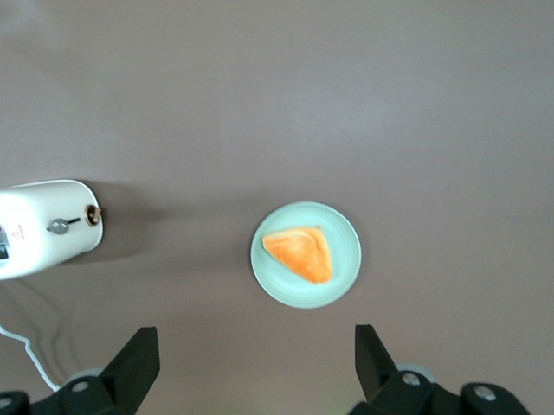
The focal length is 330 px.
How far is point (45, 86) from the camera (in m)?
0.59
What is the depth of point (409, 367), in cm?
66.7
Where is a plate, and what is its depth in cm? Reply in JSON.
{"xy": [289, 289], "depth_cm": 62.8}
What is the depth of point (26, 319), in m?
0.66
